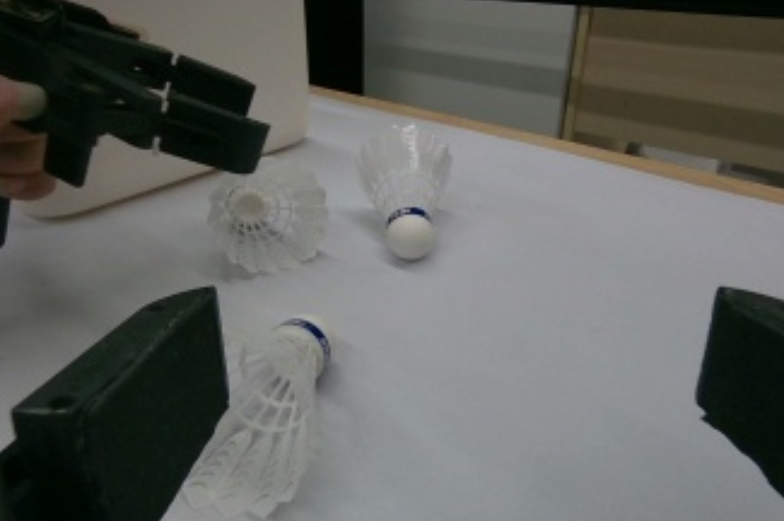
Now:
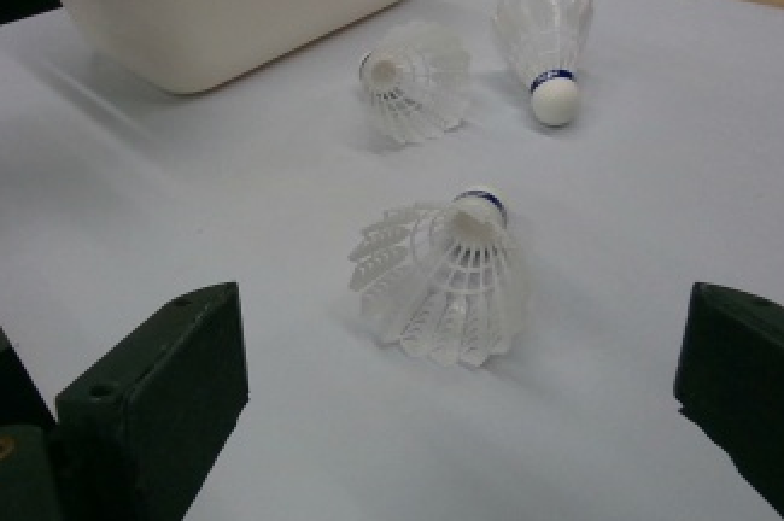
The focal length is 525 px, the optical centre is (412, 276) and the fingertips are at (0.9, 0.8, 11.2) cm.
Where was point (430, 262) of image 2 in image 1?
[242, 395]
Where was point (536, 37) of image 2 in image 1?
[394, 178]
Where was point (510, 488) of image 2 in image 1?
out of view
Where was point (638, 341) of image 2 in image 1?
[453, 483]
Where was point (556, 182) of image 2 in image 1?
[400, 313]
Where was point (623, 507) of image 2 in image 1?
out of view
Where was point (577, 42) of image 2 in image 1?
[432, 184]
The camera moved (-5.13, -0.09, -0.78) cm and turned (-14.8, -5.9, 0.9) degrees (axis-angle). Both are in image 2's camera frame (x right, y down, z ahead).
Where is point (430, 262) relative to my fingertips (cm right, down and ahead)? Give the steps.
Match in image 1: (242, 395)
Lens distortion: small
Without the rotation = (242, 395) rotated by (14.8, 5.9, -0.9) degrees = (304, 258)
Disparity in x = 304 - 430 = -126 px
Pixels from centre = 304 - 412 = -108 px
Depth = (focal length * move right - pixels from centre * move ahead) / disparity = (525 * (-5.13) - (-108) * (-0.78)) / (-126) = (-2693.25 - 84.24) / (-126) = -2777.49 / (-126) = 22.0 cm
Right of the camera = (x - centre x) * depth / focal length = (430 - 412) * 22.0 / 525 = 0.8 cm
Down from the camera = (y - centre y) * depth / focal length = (262 - 276) * 22.0 / 525 = -0.6 cm
From the fingertips = (right, down, depth) - fingertips = (0.8, -0.6, 22.0) - (0.9, 0.8, 11.2) = (-0.1, -1.4, 10.8) cm
If I closed now, would that point be between the fingertips? no
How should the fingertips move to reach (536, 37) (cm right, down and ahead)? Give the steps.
Match in image 1: (394, 178)
Lens distortion: small
Without the rotation = (394, 178) rotated by (14.8, 5.9, -0.9) degrees = (446, 26)
Disparity in x = 446 - 536 = -90 px
Pixels from centre = 446 - 412 = 34 px
Depth = (focal length * move right - pixels from centre * move ahead) / disparity = (525 * (-5.13) - 34 * (-0.78)) / (-90) = (-2693.25 - (-26.52)) / (-90) = -2666.73 / (-90) = 29.6 cm
Right of the camera = (x - centre x) * depth / focal length = (536 - 412) * 29.6 / 525 = 7.0 cm
Down from the camera = (y - centre y) * depth / focal length = (37 - 276) * 29.6 / 525 = -13.5 cm
From the fingertips = (right, down, depth) - fingertips = (7.0, -13.5, 29.6) - (0.9, 0.8, 11.2) = (6.1, -14.3, 18.4) cm
If I closed now, would that point be between the fingertips? no
